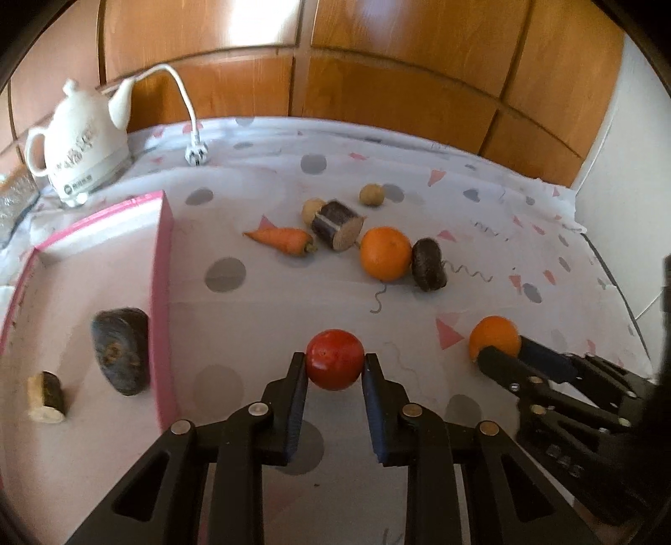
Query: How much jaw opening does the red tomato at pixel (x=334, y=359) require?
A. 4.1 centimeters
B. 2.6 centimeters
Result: B
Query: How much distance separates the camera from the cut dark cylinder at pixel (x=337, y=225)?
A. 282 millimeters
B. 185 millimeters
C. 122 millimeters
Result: B
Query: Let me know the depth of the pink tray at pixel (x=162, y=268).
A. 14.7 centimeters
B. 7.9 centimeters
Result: A
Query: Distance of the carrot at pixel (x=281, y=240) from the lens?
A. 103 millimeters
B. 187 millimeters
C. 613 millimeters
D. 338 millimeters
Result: B
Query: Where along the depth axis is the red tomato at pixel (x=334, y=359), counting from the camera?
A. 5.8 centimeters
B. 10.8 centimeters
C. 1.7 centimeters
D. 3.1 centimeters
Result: B
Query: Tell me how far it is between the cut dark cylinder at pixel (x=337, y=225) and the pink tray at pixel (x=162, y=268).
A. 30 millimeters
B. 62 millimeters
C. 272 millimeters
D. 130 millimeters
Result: D
